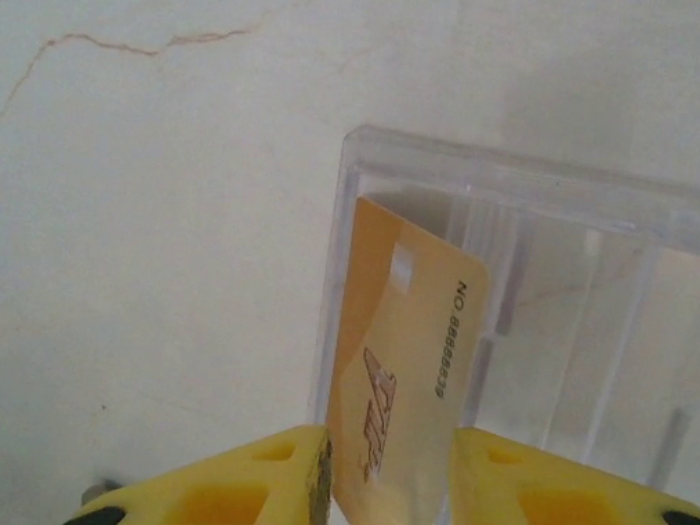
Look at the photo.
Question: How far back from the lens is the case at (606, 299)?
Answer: Roughly 0.131 m.

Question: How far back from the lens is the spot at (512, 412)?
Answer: Roughly 0.147 m.

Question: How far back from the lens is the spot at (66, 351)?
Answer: Roughly 0.202 m.

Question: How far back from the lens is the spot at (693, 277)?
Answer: Roughly 0.123 m.

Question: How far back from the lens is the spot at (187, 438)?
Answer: Roughly 0.193 m.

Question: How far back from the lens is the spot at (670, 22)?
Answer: Roughly 0.112 m.

